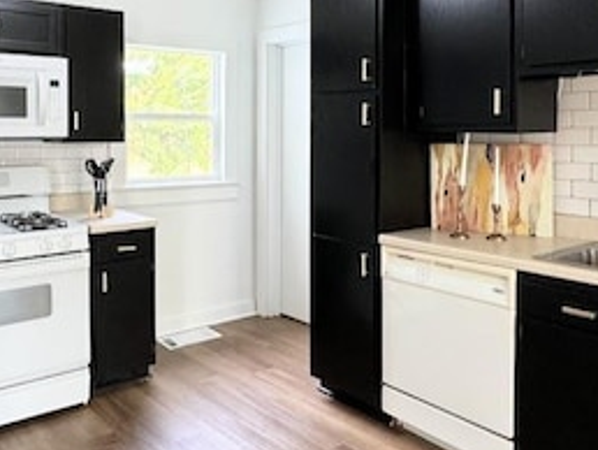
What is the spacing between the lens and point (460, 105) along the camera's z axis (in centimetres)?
306

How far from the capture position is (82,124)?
362 cm

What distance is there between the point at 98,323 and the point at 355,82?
1936 millimetres

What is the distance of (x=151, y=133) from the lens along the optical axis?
14.5 ft

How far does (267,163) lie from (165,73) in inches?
42.5

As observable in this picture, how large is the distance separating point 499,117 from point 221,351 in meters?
2.41

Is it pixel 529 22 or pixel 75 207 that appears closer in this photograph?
pixel 529 22

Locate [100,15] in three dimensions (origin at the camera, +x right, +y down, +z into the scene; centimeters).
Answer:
(-122, -128, 360)

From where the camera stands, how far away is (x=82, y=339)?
3.36 metres

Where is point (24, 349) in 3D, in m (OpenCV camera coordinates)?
(-1.39, 0.61, 3.12)

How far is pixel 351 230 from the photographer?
3.41 metres

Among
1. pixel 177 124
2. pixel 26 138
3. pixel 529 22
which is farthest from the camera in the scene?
pixel 177 124

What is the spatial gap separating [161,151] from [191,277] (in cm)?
96

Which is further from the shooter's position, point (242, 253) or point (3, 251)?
point (242, 253)

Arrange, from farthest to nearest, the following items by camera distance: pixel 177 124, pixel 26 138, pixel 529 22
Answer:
1. pixel 177 124
2. pixel 26 138
3. pixel 529 22

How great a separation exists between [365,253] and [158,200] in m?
1.76

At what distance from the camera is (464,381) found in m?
2.98

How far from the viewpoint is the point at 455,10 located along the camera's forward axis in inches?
119

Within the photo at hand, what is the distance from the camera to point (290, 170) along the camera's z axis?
4965 mm

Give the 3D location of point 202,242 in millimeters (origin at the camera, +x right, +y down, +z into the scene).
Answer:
(-753, 107, 4768)

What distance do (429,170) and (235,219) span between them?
192 centimetres

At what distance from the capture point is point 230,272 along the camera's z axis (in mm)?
5004
